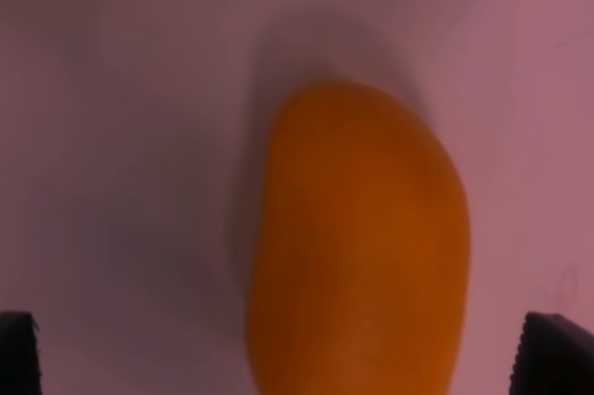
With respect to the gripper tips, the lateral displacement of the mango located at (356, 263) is 0.9 inches right.
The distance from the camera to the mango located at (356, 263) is 6.4 inches.
